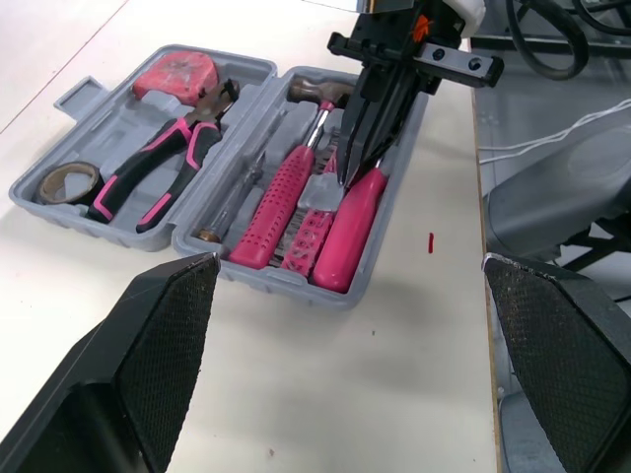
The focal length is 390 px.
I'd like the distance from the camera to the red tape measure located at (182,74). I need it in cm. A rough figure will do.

32

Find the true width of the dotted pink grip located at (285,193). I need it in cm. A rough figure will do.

2

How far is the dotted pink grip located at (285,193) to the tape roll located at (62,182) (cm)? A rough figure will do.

16

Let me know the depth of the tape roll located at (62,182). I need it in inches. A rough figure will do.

11

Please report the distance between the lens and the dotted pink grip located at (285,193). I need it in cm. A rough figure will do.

25

